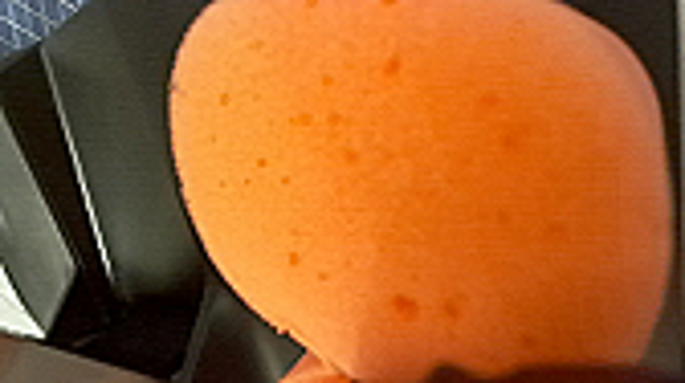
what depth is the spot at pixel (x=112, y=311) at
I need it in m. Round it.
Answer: 0.34 m
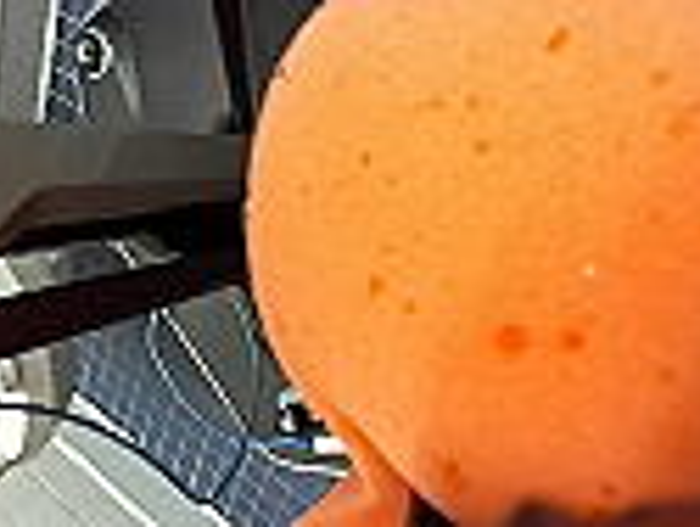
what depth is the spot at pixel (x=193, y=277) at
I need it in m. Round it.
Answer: 0.25 m
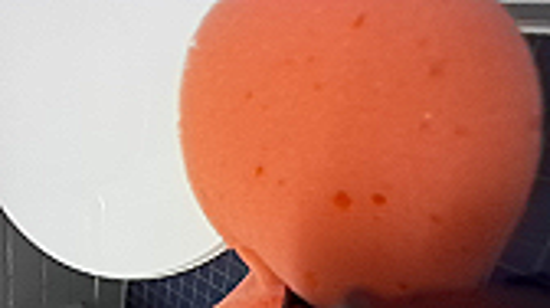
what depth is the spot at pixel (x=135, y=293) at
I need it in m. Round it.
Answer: 1.03 m
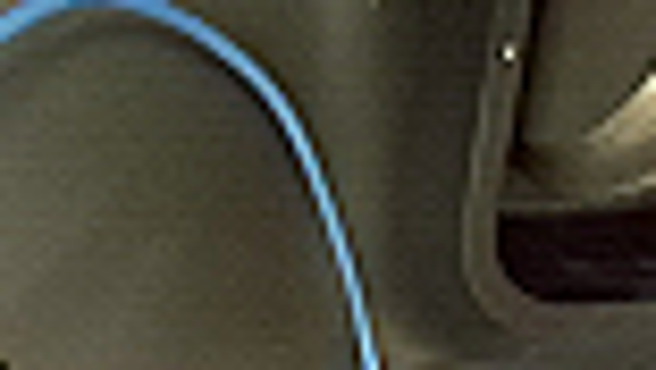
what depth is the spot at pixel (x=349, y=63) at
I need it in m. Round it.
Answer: 0.20 m
